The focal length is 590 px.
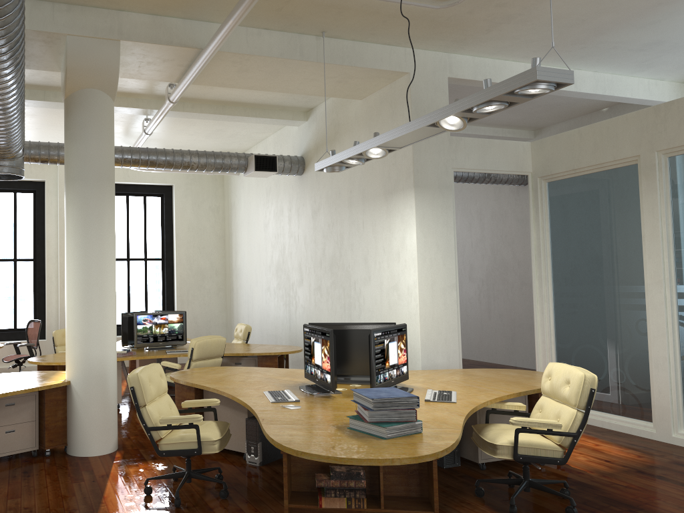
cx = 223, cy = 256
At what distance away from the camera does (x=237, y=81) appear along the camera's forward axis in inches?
283

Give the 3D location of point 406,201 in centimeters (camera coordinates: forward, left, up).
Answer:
(707, -218, 66)

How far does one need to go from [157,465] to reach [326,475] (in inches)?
97.1

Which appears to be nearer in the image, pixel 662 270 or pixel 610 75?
pixel 662 270

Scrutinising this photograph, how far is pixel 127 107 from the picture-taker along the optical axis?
8.62 meters

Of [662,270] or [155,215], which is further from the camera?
[155,215]

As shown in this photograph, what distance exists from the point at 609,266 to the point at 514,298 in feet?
16.8

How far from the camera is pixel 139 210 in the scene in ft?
69.3

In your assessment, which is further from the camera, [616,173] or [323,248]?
[323,248]

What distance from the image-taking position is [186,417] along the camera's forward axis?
446 centimetres

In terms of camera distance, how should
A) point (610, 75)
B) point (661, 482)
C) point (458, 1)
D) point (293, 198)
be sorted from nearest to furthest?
point (661, 482) < point (458, 1) < point (610, 75) < point (293, 198)

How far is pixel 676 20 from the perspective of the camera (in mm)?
6421

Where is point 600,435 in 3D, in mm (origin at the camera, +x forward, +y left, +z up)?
(6260, -3986, -1895)

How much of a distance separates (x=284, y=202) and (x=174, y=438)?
21.1 feet

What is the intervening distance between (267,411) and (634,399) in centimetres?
456

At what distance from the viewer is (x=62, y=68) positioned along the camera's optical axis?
21.2 ft

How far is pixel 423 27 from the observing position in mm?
6473

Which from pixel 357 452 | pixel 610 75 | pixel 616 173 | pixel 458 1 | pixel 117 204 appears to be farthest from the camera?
pixel 117 204

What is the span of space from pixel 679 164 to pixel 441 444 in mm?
4624

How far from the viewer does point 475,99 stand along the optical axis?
4.13m

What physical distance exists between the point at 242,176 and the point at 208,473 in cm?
797

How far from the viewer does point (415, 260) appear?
6.92 m

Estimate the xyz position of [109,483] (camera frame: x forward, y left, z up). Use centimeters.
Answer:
(504, 97, -193)
